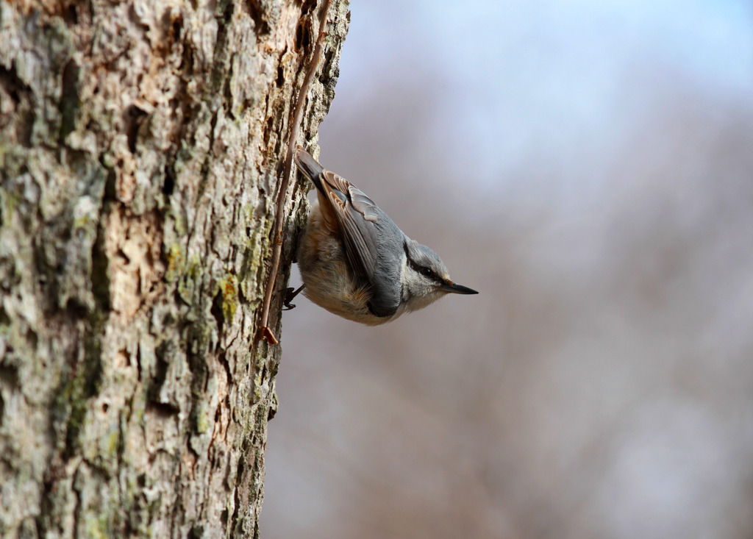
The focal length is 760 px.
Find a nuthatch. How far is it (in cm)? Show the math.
Location: (363, 256)
Edge pixels: (295, 161), (417, 309)
Size in pixels = √((417 - 295)² + (309 - 161)²) = 192 px
Real size ≈ 10.8 cm
Distance = focal length × real size / size in pixels = 760 × 10.8 / 192 = 42.8 cm
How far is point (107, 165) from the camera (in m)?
0.265
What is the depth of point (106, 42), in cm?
26.3
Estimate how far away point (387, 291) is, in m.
0.443
